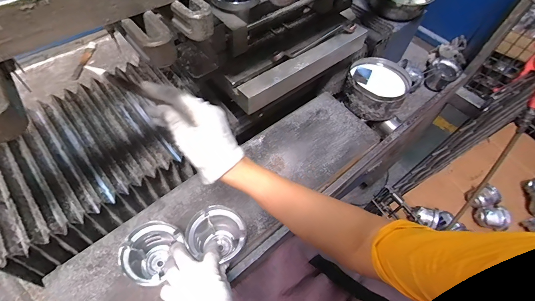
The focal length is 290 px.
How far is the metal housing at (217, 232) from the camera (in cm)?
48.2
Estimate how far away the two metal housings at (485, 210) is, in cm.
107.0
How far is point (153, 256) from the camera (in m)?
0.417
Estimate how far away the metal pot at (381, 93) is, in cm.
75.0
